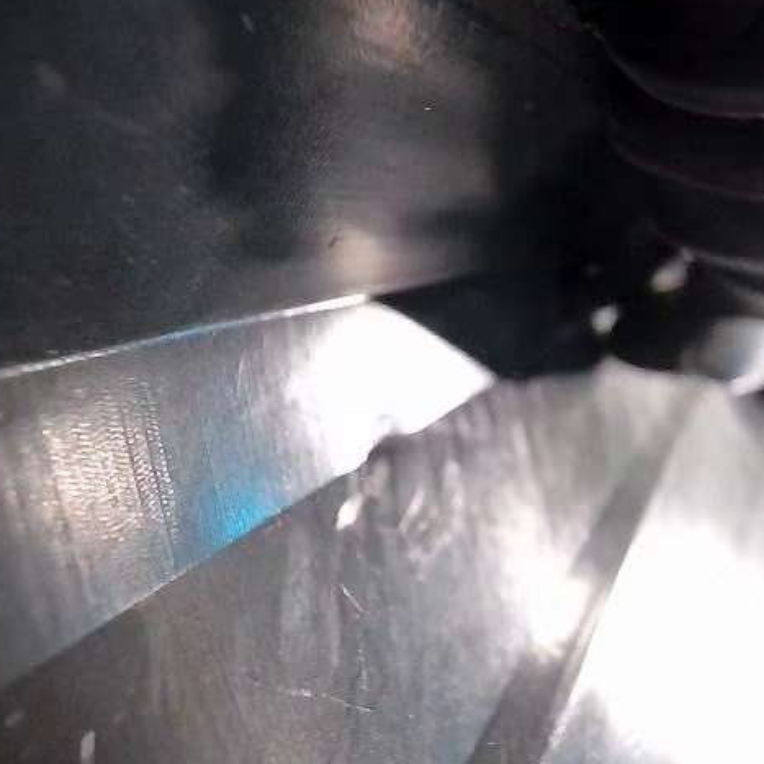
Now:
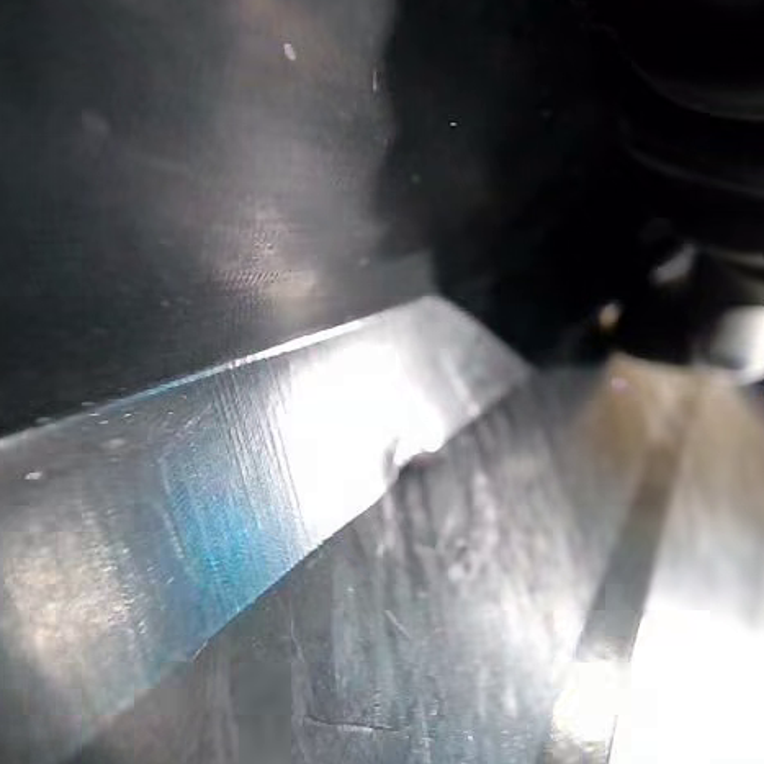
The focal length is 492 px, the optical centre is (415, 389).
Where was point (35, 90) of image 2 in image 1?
on the gripper
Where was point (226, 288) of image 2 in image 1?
moved
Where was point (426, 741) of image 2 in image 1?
moved
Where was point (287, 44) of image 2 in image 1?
out of view
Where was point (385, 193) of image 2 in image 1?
moved
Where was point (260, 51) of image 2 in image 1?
out of view
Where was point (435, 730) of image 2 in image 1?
moved
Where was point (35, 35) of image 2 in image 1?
on the gripper
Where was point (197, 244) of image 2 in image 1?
moved
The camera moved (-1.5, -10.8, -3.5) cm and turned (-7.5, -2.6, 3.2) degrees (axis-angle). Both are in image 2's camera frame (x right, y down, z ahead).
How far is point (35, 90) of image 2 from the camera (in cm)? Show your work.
Match in image 1: it moves with the camera, so can't triangulate
Depth by eye ~ 4.5 cm
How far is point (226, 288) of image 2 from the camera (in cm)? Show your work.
Match in image 1: it moved, so can't triangulate
Depth by eye ~ 5.8 cm
